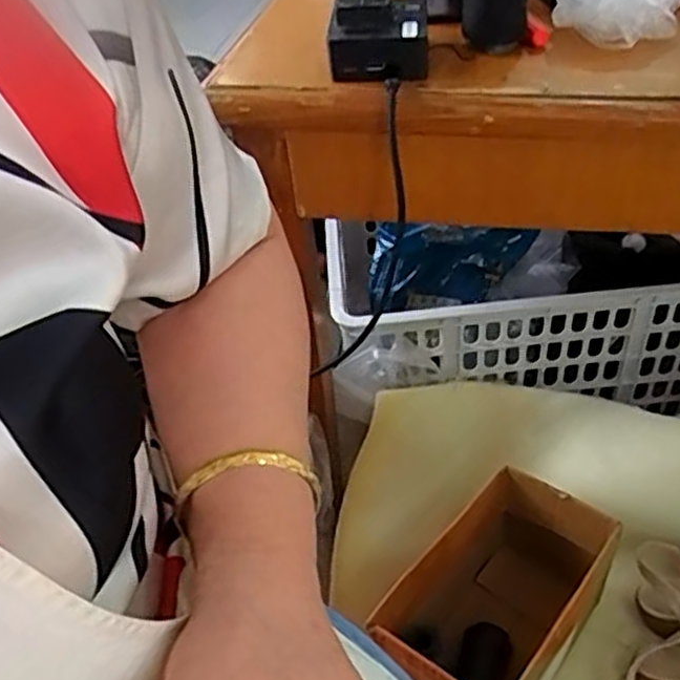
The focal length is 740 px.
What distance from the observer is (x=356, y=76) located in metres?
0.526

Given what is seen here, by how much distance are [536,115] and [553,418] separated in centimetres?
45.5

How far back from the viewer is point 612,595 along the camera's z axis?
80.7cm

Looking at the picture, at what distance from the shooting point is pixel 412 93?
0.513 metres

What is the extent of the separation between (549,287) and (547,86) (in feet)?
1.271

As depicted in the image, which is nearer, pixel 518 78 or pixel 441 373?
pixel 518 78

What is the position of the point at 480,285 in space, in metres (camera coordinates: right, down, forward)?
(0.170, -0.066, 0.873)

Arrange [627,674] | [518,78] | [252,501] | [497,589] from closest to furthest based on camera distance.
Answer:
[252,501] → [518,78] → [627,674] → [497,589]

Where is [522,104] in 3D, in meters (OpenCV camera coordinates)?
(0.126, -0.163, 0.495)

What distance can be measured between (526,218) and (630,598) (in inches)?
18.94

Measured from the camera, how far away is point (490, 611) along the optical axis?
828mm

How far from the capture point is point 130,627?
23.1 cm

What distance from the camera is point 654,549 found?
792 mm

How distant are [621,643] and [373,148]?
1.951 ft

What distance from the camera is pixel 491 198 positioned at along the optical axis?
55.0 cm

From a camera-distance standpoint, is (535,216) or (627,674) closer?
(535,216)

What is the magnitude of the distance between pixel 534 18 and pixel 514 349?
0.390 metres

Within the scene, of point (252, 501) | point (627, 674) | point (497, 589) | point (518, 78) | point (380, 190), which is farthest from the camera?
point (497, 589)

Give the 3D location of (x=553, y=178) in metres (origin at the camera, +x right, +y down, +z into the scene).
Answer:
(0.156, -0.118, 0.522)

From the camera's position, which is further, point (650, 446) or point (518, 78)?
point (650, 446)

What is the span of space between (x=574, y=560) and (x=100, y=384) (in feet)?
2.247

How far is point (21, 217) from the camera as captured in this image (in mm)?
198

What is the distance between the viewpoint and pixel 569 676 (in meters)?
0.767
